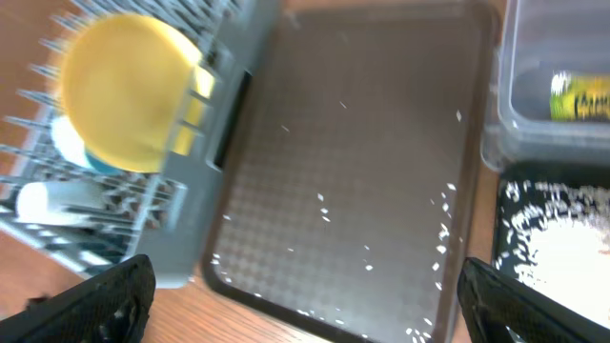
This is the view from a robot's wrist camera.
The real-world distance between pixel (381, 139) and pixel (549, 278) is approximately 0.199 m.
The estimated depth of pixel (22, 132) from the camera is 0.688 m.
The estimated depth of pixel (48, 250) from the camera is 0.395 m.
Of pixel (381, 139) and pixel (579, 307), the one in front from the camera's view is pixel (579, 307).
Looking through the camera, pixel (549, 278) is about 0.262 m away.
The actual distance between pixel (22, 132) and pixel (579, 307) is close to 0.979 m.
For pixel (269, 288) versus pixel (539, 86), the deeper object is pixel (269, 288).
